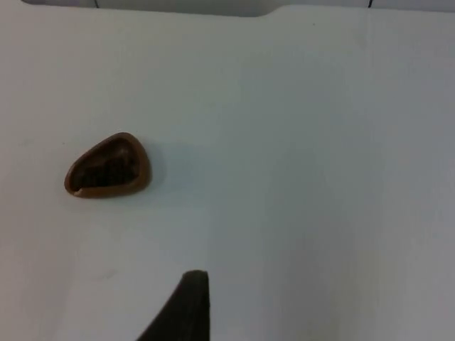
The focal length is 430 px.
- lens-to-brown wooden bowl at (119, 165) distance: 50.0 cm.
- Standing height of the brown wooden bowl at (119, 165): 2.7 cm.
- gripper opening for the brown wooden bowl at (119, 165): 9.4 cm.
